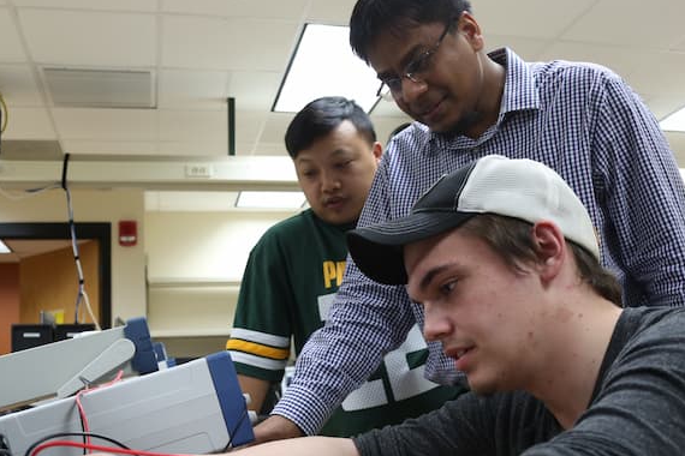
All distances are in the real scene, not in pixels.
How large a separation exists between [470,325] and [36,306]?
647 centimetres

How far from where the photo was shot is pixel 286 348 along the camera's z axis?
1929mm

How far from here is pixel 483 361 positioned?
0.81 meters

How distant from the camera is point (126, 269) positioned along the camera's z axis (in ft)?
21.0

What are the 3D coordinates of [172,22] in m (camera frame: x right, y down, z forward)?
(-0.77, -0.94, 3.84)

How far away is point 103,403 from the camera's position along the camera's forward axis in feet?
3.52

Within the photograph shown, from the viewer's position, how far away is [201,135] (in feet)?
18.2

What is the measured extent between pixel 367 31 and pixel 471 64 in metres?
0.19

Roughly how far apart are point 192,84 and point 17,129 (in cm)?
138

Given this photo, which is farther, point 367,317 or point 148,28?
point 148,28

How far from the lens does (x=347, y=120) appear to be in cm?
194

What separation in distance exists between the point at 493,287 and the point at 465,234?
0.06 metres

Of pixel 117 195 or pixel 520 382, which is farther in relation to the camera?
pixel 117 195

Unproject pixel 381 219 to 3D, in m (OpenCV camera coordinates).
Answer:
(0.08, -0.02, 1.57)

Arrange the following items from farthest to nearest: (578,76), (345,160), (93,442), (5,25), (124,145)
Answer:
(124,145)
(5,25)
(345,160)
(578,76)
(93,442)

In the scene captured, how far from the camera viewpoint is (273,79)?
4552 mm

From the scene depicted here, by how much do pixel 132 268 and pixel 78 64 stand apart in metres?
2.43

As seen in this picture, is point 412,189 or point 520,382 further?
point 412,189

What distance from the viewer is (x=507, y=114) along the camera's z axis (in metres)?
1.37

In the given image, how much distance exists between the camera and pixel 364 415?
1.71 meters

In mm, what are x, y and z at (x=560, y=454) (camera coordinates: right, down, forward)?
(146, 151, 521)

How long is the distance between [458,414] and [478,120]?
0.61 m

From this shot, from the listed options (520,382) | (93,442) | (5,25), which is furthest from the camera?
(5,25)
